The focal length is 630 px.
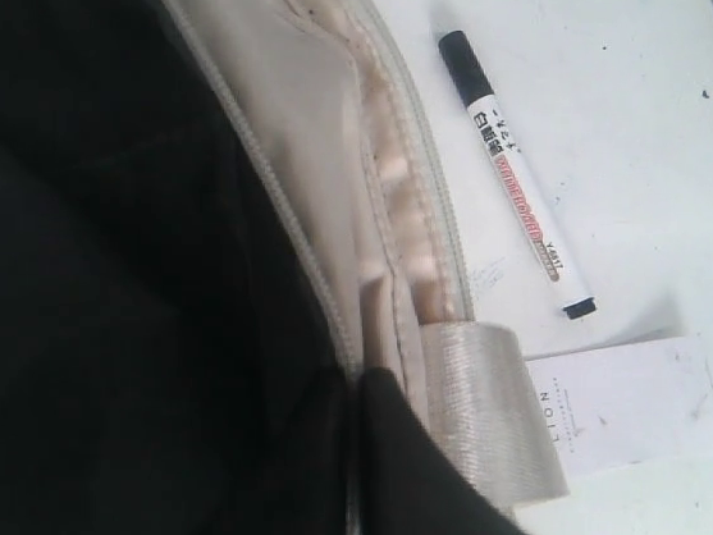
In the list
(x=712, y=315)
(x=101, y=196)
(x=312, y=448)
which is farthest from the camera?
(x=712, y=315)

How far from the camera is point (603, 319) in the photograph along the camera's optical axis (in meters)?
0.27

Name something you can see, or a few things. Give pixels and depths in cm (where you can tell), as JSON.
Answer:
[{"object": "white marker", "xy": [515, 172], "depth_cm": 26.7}, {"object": "bag", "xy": [320, 133]}]

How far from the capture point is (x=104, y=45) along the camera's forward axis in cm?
21.2

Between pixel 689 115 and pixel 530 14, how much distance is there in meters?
0.09

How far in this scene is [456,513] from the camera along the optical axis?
73mm

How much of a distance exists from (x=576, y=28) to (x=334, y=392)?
10.46 inches

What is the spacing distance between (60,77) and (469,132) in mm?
165

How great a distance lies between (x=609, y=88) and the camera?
0.30 m

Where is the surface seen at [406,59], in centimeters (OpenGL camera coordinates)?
(2.2, 9.4, -28.2)

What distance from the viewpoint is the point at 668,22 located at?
31.7 cm

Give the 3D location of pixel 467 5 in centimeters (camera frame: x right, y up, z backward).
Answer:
(5.2, 12.3, -29.5)

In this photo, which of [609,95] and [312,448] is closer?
[312,448]

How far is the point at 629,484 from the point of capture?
26.1 centimetres

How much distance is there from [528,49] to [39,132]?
214 mm

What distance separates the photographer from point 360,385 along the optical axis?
10.8 cm

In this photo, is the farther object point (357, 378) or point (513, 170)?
point (513, 170)

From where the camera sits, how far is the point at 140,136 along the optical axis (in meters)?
0.21
